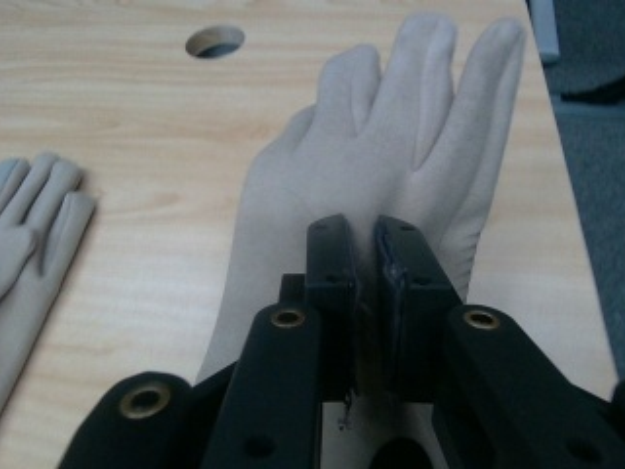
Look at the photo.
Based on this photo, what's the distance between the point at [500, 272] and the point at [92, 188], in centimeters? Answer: The distance from the point at [500, 272] to the point at [92, 188] is 24 centimeters.
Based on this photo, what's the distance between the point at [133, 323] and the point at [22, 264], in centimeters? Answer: The distance from the point at [133, 323] to the point at [22, 264] is 6 centimeters.
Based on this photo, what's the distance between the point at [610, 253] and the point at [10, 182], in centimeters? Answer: The distance from the point at [610, 253] to the point at [10, 182] is 106 centimeters.
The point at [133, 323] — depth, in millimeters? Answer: The camera sees the point at [133, 323] at a depth of 212 millimeters.
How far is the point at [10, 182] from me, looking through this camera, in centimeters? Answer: In camera coordinates, the point at [10, 182] has a depth of 25 centimeters.
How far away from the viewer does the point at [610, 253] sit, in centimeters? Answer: The distance between the lens and the point at [610, 253] is 91 centimeters.
